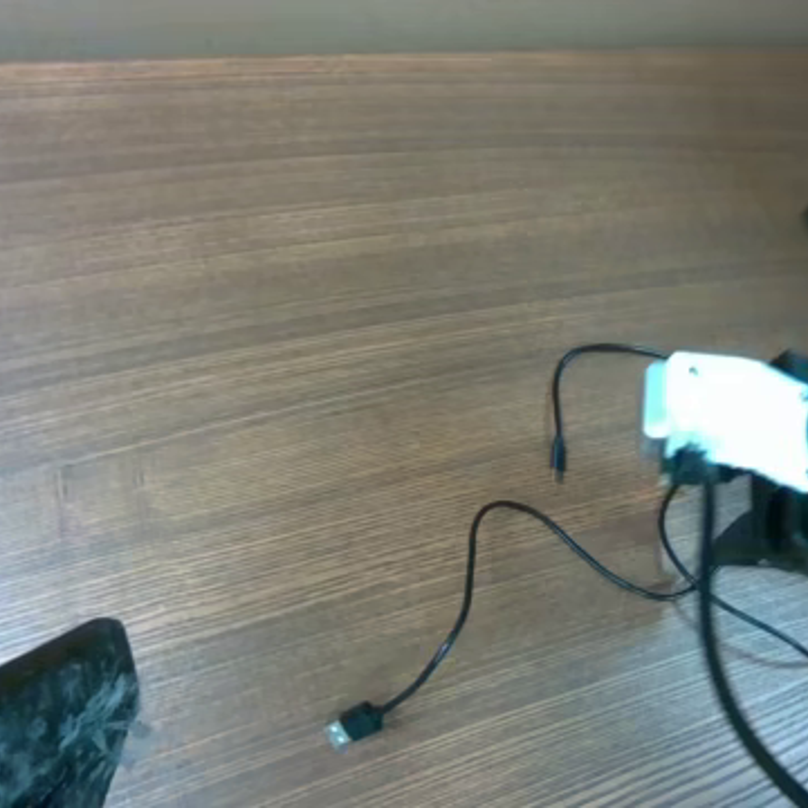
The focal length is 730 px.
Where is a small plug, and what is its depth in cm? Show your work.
Position in the image: (360, 721)
Edges: (328, 740), (379, 711)
Size in pixels = sqrt((379 - 328)^2 + (740 - 711)^2) = 59 px
Physical size: about 2.7 cm
Depth = focal length * physical size / size in pixels = 730 * 2.7 / 59 = 33.4 cm
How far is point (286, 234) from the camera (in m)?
0.463
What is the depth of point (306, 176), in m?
0.485
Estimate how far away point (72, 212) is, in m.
0.432
